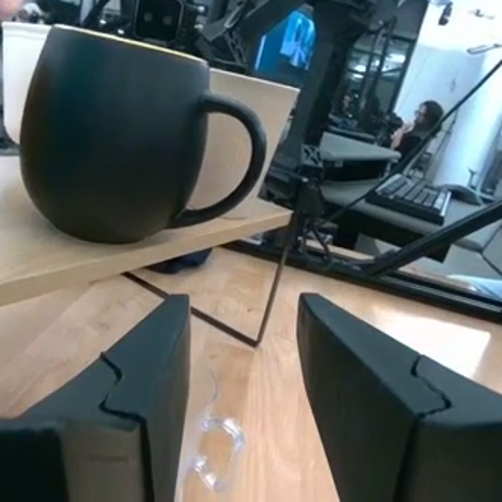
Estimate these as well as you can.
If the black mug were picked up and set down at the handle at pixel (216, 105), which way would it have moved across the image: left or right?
right

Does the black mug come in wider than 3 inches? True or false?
true

